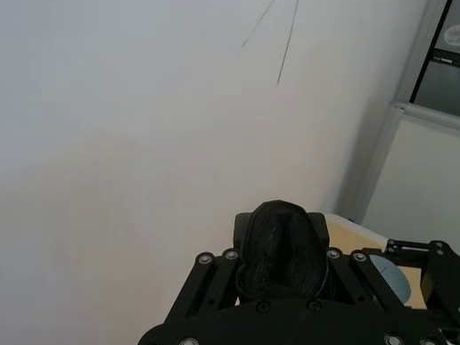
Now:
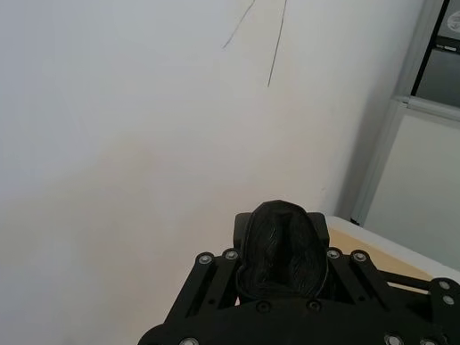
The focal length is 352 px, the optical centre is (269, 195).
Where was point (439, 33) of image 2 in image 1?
[436, 46]
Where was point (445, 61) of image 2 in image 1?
[441, 71]
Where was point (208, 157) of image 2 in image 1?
[224, 143]
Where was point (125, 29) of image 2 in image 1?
[168, 29]
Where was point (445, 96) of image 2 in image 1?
[441, 105]
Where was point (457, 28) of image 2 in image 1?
[453, 42]
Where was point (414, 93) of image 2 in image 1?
[413, 100]
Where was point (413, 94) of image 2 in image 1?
[411, 101]
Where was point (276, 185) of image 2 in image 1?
[281, 177]
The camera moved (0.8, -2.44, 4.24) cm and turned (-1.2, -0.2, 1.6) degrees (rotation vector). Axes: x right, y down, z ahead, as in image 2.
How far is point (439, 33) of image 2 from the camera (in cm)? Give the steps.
Match in image 1: (436, 46)
Lens distortion: small
Without the rotation = (436, 46) rotated by (1.2, 0.2, -1.6) degrees = (435, 32)
Parallax in x = 435 - 439 = -4 px, too small to triangulate
Depth ~ 99.8 cm
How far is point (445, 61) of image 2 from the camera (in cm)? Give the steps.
Match in image 1: (441, 71)
Lens distortion: small
Without the rotation = (441, 71) rotated by (1.2, 0.2, -1.6) degrees = (440, 58)
Parallax in x = 440 - 445 = -5 px, too small to triangulate
Depth ~ 101.6 cm
